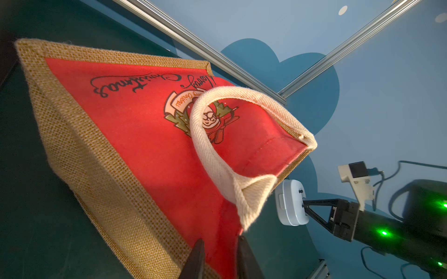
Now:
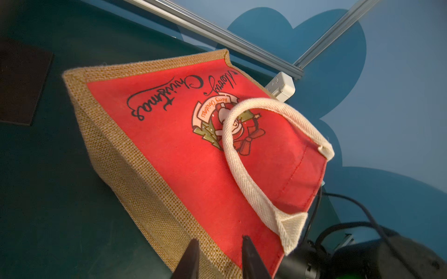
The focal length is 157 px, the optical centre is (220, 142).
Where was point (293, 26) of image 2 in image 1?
[280, 61]
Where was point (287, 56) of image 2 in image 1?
[273, 85]
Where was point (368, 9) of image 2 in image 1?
[341, 57]
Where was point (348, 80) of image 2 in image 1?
[324, 113]
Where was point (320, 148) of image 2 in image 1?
moved
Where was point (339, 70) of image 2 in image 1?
[317, 104]
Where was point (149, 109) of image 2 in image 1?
moved
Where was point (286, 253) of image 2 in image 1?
moved
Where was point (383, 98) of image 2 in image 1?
[352, 133]
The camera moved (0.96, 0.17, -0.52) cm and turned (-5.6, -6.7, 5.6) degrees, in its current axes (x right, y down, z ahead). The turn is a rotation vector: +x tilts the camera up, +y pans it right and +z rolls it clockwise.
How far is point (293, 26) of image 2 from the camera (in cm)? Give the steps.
In image 1: (280, 61)
Lens distortion: small, but non-square pixels can throw off triangulation
Estimated depth ≈ 53.9 cm
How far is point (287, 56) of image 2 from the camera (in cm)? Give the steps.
In image 1: (273, 85)
Lens distortion: small, but non-square pixels can throw off triangulation
Estimated depth ≈ 65.5 cm
